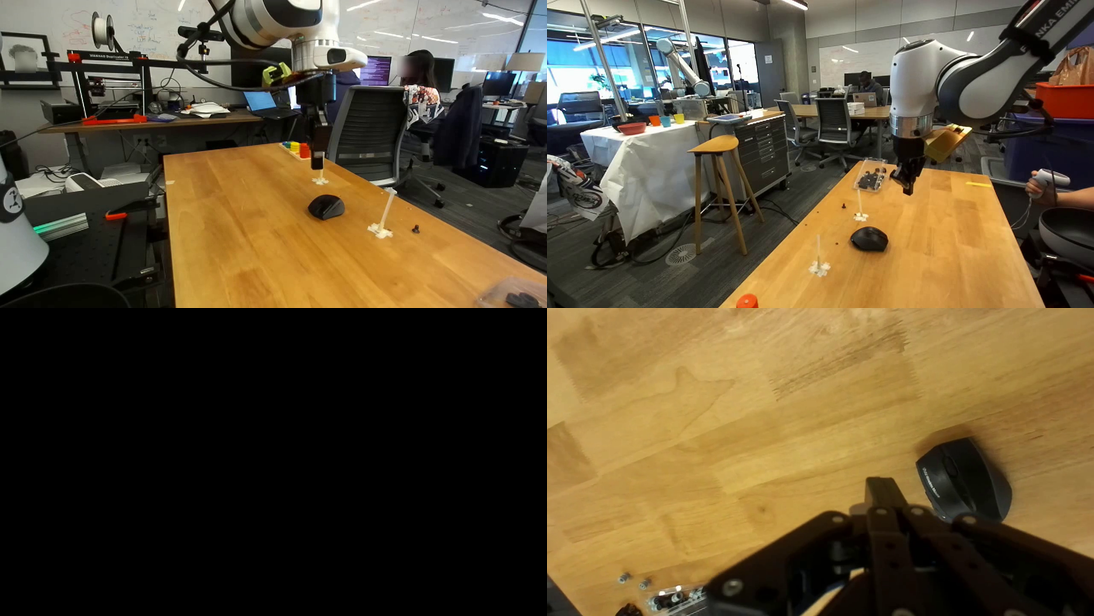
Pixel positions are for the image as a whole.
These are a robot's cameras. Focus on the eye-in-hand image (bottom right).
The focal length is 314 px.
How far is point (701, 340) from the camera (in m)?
0.31
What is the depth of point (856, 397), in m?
0.30
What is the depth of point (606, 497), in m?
0.42
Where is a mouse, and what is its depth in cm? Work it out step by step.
Pixel: (963, 479)
Edge pixels: (932, 503), (998, 468)
Size in the image = √((998 − 932)² + (503 − 468)²) = 75 px
True size ≈ 6.7 cm
Depth = focal length × true size / size in the image = 314 × 6.7 / 75 = 28.1 cm
